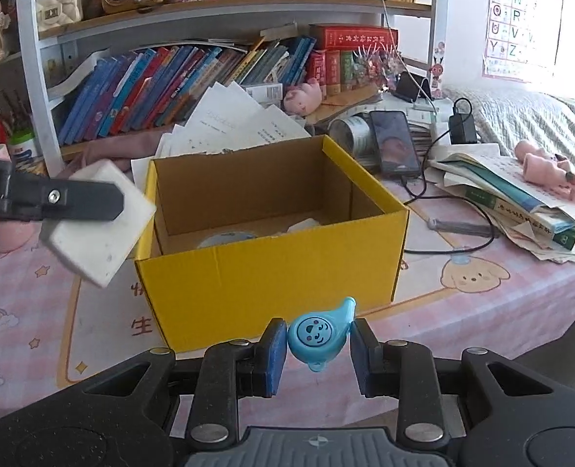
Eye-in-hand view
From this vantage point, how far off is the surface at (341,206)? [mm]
459mm.

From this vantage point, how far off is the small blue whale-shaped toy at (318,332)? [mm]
122mm.

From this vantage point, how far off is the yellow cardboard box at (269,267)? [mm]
303mm.

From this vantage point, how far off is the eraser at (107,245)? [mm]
163mm.

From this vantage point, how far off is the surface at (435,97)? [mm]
818mm.

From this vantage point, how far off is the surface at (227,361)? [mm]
84mm.

